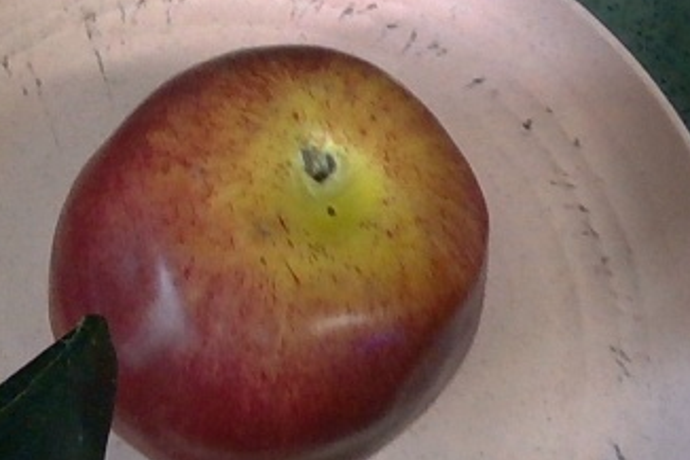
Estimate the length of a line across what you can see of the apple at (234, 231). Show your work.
Physical span ≈ 6.8 cm
Edges: (124, 121), (417, 415)
Apparent span = √((417 − 124)² + (415 − 121)²) = 415 px
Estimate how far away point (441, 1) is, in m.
0.23
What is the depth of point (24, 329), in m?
0.18
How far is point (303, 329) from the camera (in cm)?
12.3
